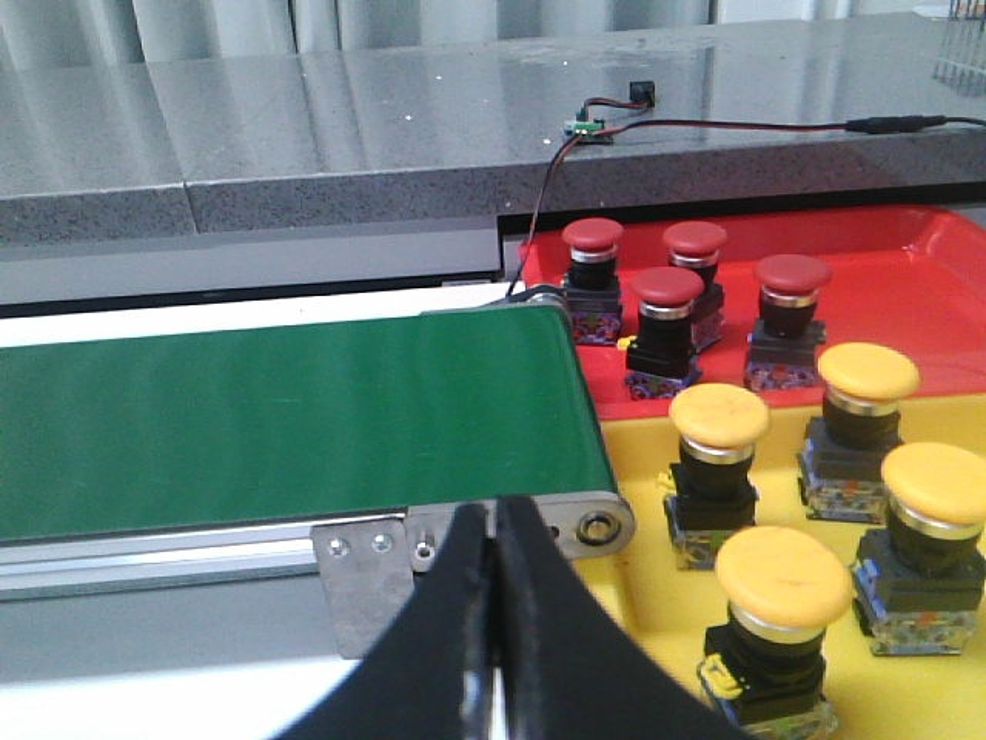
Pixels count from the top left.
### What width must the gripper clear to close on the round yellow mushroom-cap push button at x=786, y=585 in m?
0.036

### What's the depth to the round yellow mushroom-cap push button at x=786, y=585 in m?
0.223

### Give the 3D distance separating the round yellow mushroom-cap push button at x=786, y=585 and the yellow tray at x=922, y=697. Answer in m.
0.100

